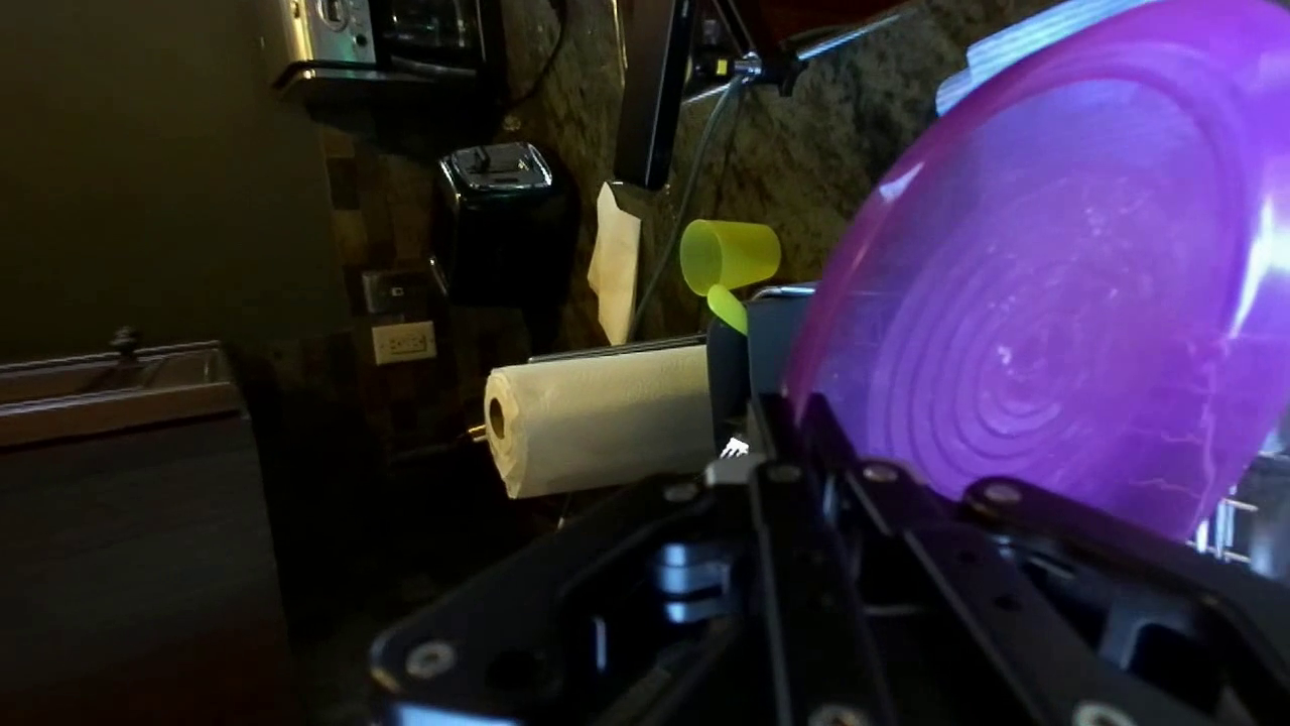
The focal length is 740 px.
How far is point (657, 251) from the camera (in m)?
0.962
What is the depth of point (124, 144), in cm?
127.4
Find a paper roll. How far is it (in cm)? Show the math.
Location: (598, 419)
Edge pixels: (592, 357), (606, 485)
Apparent span = sqrt((606 - 592)^2 + (485 - 357)^2) = 129 px
Actual span: about 13.2 cm
Depth = focal length * actual span / apparent span = 740 * 13.2 / 129 = 75.7 cm
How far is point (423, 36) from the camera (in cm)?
129.6
